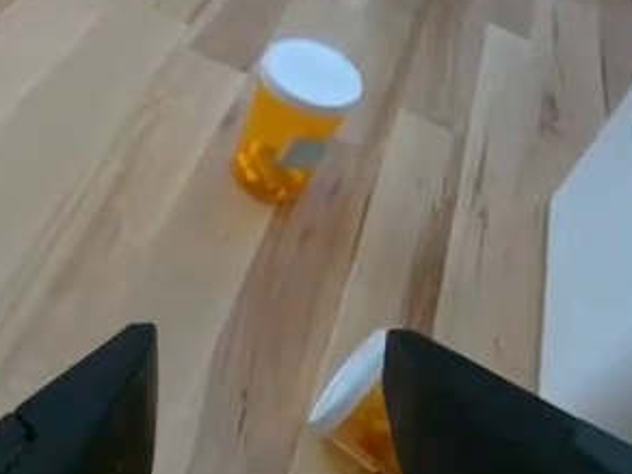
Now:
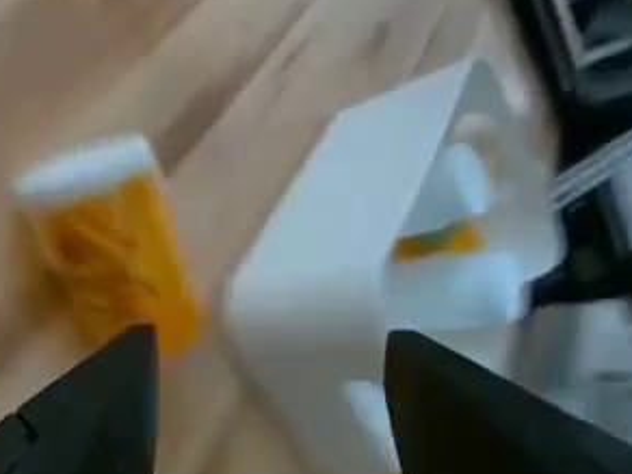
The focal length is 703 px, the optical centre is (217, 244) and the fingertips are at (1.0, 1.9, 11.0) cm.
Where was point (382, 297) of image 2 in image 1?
out of view
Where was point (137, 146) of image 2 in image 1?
[381, 337]
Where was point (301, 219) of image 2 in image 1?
[570, 311]
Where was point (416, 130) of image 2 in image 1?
[625, 174]
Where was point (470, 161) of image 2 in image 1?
out of view
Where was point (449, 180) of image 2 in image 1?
out of view
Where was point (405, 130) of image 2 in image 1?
[616, 179]
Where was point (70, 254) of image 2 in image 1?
[374, 452]
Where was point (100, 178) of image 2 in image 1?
[365, 379]
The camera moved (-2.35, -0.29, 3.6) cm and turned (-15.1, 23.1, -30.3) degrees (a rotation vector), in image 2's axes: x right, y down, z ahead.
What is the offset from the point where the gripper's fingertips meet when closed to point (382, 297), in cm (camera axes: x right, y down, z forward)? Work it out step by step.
In image 1: out of view, so can't triangulate
Depth ≈ 24.3 cm
Right of the camera = (x - centre x) · depth / focal length = (382 - 217) · 24.3 / 703 = 5.7 cm
Down from the camera = (y - centre y) · depth / focal length = (297 - 244) · 24.3 / 703 = 1.8 cm
From the fingertips = (right, down, depth) - fingertips = (5.7, 1.8, 24.3) - (1.0, 1.9, 11.0) = (4.7, -0.1, 13.3) cm
Is that point where the fingertips would close? no
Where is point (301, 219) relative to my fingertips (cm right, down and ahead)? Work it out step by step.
In image 1: (570, 311)
Lens distortion: small
With the camera's turn undone = (570, 311) rotated by (15.1, -23.1, 30.3) degrees = (243, 215)
Parallax in x = 243 - 301 = -58 px
Pixels from centre = 243 - 217 = 26 px
Depth = (focal length · move right - pixels from centre · move ahead) / parallax = (703 · (-2.35) - 26 · 3.6) / (-58) = (-1652.05 - 93.6) / (-58) = -1745.65 / (-58) = 30.1 cm
Right of the camera = (x - centre x) · depth / focal length = (301 - 217) · 30.1 / 703 = 3.6 cm
Down from the camera = (y - centre y) · depth / focal length = (219 - 244) · 30.1 / 703 = -1.1 cm
From the fingertips = (right, down, depth) - fingertips = (3.6, -1.1, 30.1) - (1.0, 1.9, 11.0) = (2.6, -3.0, 19.1) cm
Is that point where the fingertips would close? no
